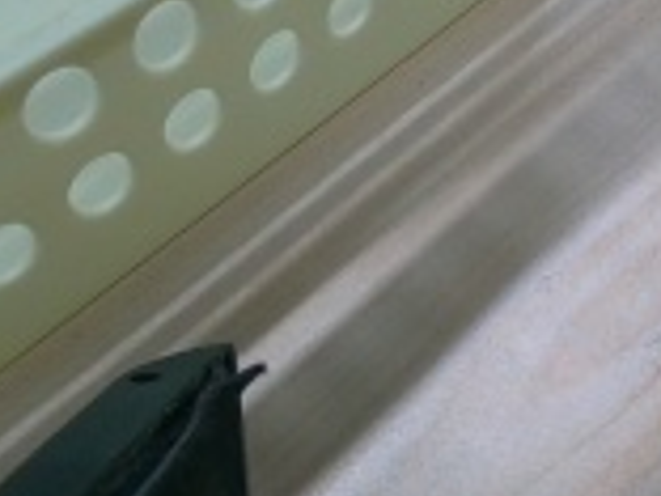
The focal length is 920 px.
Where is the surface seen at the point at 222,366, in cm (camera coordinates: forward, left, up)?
(9.2, 1.0, -1.2)

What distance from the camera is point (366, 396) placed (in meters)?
0.131

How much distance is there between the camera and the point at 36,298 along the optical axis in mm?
134

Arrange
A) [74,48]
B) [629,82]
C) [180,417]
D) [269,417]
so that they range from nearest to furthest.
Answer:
[180,417], [74,48], [269,417], [629,82]

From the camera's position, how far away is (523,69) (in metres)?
0.162

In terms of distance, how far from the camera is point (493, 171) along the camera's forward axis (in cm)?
15.1

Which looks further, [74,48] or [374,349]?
[374,349]

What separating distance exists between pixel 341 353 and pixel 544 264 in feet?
0.112

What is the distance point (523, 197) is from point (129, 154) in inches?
2.35

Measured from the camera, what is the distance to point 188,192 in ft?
0.469

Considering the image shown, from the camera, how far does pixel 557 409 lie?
0.127 meters

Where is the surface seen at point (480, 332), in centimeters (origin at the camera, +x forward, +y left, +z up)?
(13.5, -2.2, -1.3)

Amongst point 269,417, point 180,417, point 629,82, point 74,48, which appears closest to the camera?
point 180,417

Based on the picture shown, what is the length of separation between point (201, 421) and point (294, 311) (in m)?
0.056

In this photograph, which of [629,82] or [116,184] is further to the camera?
[629,82]

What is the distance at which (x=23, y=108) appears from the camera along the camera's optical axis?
0.364 ft

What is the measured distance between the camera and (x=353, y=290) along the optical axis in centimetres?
14.1

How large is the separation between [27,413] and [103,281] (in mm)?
21

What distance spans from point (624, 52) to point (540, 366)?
66 millimetres

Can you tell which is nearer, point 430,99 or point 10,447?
point 10,447

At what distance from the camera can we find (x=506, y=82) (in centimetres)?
16.1

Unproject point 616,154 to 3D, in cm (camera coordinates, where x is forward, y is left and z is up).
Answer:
(15.1, -4.8, 1.6)

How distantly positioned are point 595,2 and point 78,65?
0.099 metres
